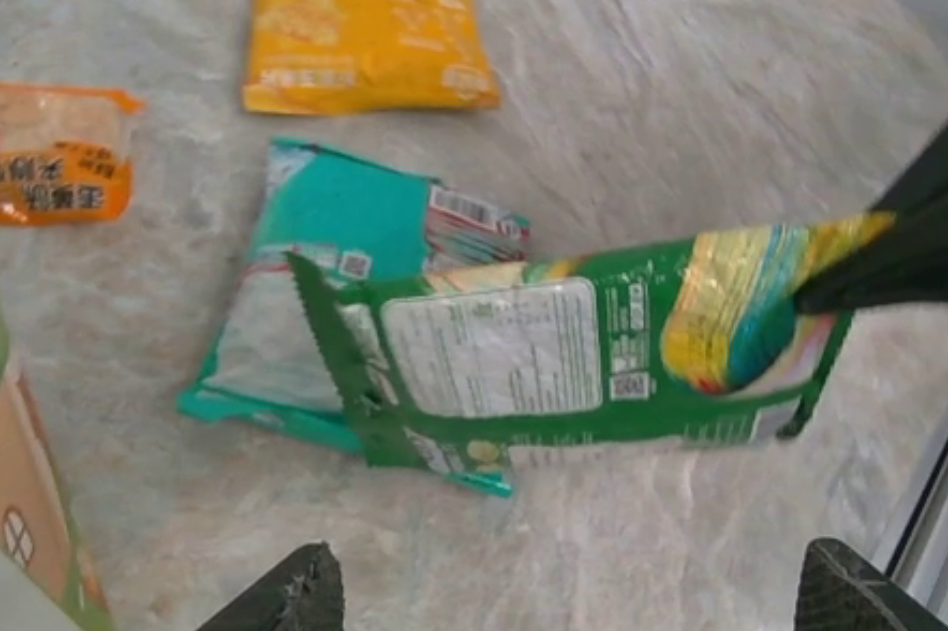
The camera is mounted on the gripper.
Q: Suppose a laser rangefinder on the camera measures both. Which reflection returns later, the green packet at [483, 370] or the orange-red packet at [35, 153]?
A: The orange-red packet
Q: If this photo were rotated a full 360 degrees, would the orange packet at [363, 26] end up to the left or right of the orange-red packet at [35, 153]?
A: Right
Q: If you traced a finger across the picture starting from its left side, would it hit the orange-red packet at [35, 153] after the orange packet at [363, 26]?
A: No
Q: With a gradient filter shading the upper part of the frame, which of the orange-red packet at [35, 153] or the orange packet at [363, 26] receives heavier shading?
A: The orange packet
